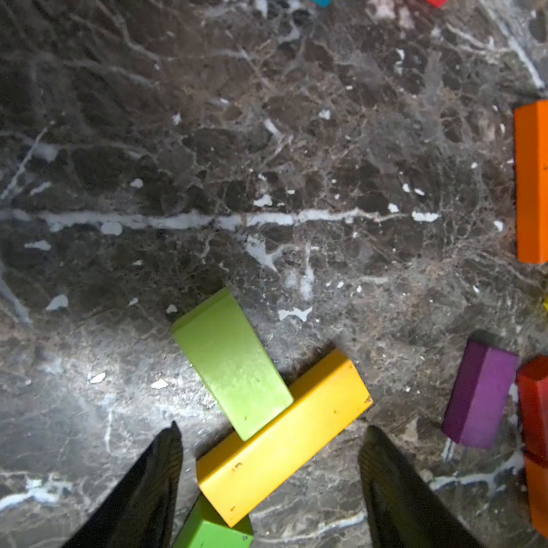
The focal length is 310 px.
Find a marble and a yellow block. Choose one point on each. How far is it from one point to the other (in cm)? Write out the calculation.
Marble: at (91, 160), depth ≈ 12.5 cm
Yellow block: at (243, 469), depth ≈ 14.5 cm
Offset in the image plane ≈ 14.3 cm
Depth offset = 14.5 − 12.5 = 2.0 cm
Distance = √(offset in the image plane² + depth offset²) = √(14.3² + 2.0²) = 14.4 cm
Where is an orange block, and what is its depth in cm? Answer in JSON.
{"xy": [545, 130], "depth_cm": 17.7}
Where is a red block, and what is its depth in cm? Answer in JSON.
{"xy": [545, 377], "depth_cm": 20.0}
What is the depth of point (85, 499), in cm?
14.0
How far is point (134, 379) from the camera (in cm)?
14.0
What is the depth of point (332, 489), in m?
0.179
